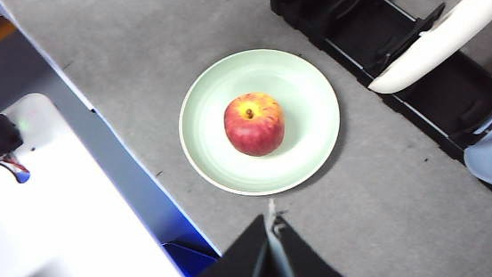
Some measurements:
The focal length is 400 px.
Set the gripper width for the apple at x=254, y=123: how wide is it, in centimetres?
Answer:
6.9 cm
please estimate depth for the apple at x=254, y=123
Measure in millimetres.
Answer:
448 mm
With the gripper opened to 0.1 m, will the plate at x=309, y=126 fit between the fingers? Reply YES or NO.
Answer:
NO
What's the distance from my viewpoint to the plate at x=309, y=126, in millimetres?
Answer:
509 mm
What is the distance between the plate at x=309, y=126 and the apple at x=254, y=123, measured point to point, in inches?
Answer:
3.6 in
